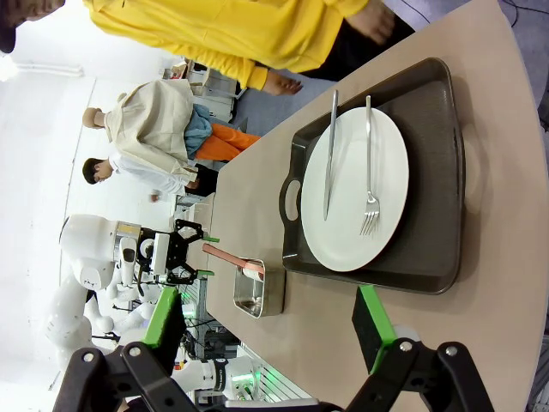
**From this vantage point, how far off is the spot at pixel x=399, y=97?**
16.8 in

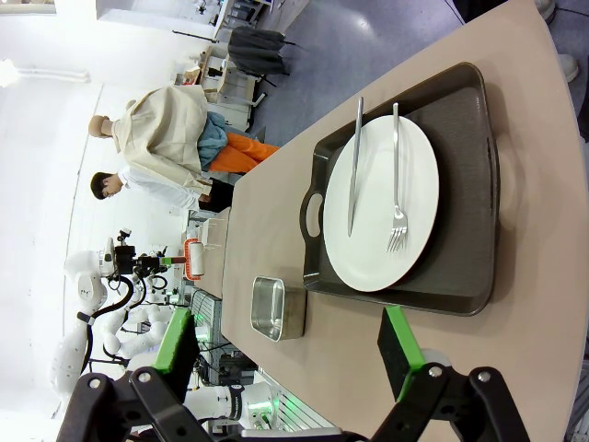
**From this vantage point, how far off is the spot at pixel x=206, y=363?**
82.3 in

